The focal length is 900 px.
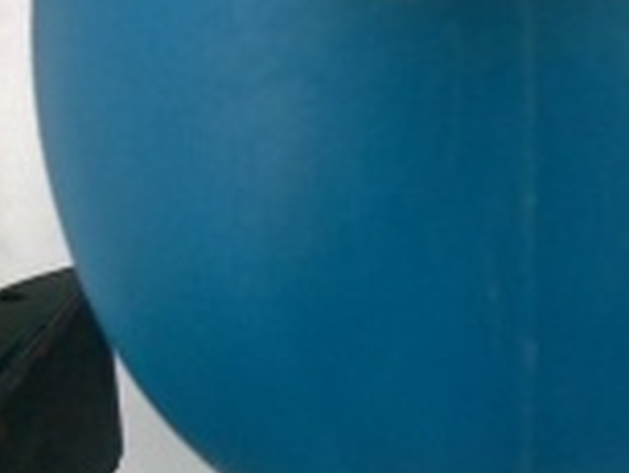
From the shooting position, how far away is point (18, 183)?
0.762ft

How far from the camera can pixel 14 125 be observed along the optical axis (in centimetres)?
23.9

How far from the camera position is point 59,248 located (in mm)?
225

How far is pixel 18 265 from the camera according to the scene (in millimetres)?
224
